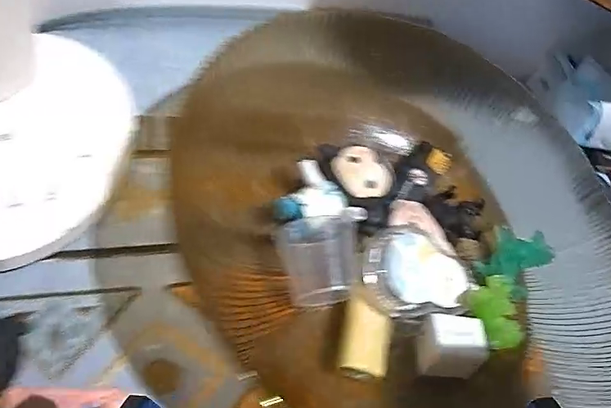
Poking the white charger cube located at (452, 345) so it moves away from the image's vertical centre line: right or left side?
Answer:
Left
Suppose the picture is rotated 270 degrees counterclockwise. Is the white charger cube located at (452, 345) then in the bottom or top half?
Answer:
Bottom
